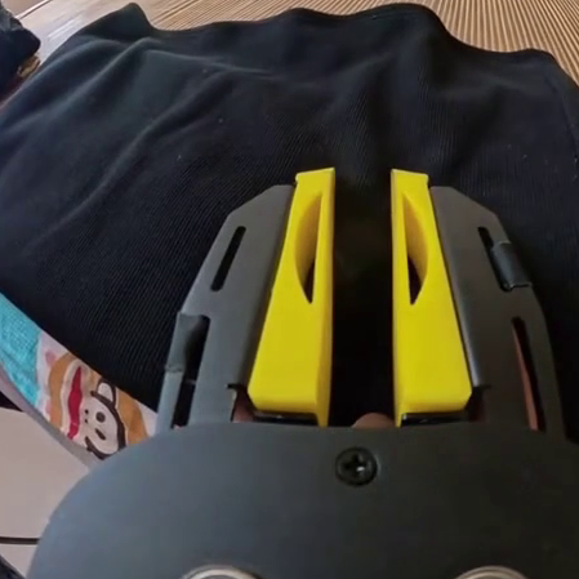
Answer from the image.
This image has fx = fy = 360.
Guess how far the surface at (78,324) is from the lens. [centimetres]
about 16.1 cm
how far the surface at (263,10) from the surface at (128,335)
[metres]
about 0.517 m
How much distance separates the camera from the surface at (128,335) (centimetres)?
about 15.6 cm
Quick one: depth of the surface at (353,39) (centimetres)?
about 26.1 cm
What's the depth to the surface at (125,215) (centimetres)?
about 18.6 cm
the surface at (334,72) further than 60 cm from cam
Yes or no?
no
